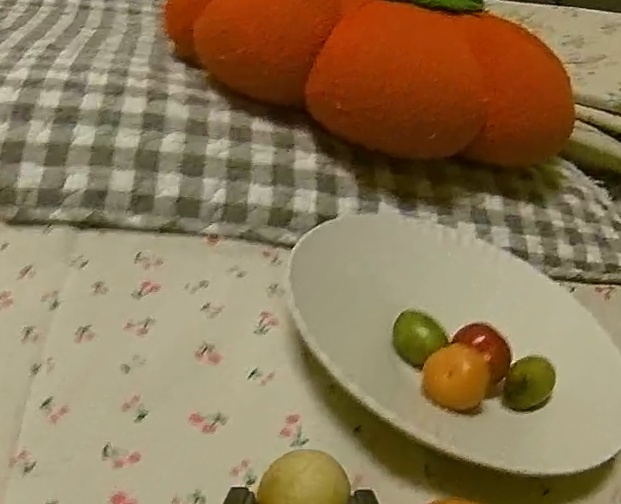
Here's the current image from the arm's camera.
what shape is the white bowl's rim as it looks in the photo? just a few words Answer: a tilted oval
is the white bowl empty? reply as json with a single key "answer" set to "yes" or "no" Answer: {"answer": "no"}
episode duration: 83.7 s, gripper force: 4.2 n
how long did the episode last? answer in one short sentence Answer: the episode lasted 83.7 s.
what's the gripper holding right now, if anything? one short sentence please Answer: it's holding a small, round, pale yellow thing that looks like a fruit.
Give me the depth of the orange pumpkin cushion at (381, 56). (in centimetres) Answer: 42.3
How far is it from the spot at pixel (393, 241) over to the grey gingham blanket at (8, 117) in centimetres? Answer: 26.9
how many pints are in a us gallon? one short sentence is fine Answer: there are 8 pints in a us gallon.
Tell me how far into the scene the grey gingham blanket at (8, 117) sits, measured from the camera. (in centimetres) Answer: 39.7
